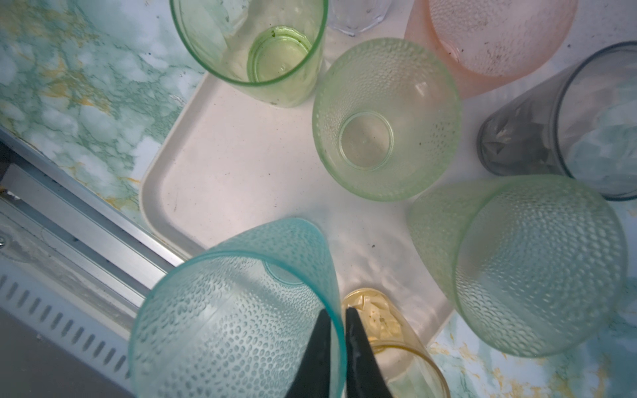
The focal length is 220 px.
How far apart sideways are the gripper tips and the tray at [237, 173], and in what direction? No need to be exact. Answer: 8 centimetres to the left
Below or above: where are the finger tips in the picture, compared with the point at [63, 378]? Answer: above
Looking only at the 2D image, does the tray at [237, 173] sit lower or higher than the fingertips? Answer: higher
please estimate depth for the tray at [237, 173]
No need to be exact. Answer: about 19 centimetres
